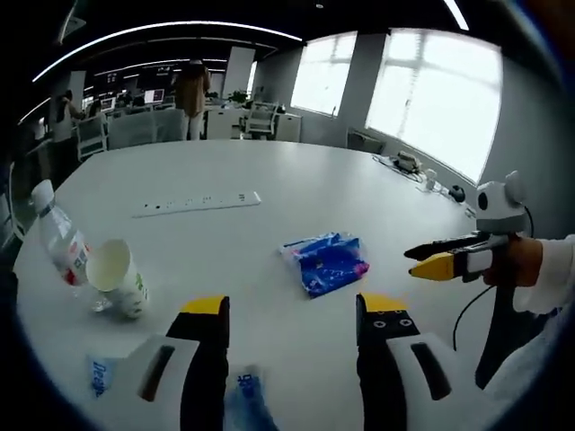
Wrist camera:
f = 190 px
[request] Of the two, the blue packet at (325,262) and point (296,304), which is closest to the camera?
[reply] point (296,304)
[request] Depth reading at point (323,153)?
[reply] 940 millimeters
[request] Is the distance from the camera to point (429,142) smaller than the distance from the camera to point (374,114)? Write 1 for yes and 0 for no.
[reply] 1
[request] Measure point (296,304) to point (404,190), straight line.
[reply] 766 millimeters
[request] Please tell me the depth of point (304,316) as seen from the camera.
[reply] 219 millimeters
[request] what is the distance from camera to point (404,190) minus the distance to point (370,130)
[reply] -1597 millimeters
